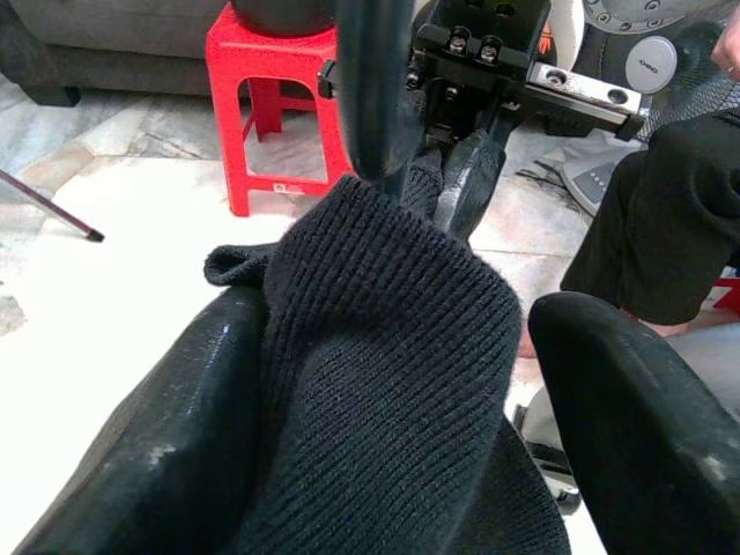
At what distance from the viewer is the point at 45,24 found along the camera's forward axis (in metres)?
1.11

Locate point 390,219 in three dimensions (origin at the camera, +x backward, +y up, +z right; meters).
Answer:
(-0.071, 0.009, 0.002)

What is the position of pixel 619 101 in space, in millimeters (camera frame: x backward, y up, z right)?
(-150, 56, 79)

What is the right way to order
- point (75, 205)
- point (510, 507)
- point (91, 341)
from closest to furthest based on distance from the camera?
1. point (510, 507)
2. point (91, 341)
3. point (75, 205)

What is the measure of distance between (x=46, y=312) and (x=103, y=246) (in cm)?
18.4

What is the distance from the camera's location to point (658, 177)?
0.62 metres

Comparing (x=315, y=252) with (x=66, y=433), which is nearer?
(x=315, y=252)

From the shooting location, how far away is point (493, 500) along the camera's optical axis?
0.09 metres

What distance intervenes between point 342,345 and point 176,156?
1.32m

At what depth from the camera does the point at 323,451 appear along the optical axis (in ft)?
0.22

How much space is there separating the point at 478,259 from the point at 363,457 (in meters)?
0.03

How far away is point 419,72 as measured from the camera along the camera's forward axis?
16.9 cm

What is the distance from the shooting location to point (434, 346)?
7.0 centimetres

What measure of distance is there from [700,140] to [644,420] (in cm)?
66.5

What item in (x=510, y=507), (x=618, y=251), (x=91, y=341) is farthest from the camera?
(x=91, y=341)

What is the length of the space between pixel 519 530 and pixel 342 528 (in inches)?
1.82

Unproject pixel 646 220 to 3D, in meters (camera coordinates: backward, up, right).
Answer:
(-0.641, 0.076, 0.375)

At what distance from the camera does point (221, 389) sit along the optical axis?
0.07 m

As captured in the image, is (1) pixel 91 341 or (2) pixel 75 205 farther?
(2) pixel 75 205

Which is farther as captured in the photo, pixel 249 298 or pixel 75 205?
pixel 75 205

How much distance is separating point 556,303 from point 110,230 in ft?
3.92

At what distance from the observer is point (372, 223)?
2.80 inches

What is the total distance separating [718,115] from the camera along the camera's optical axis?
1.966 feet
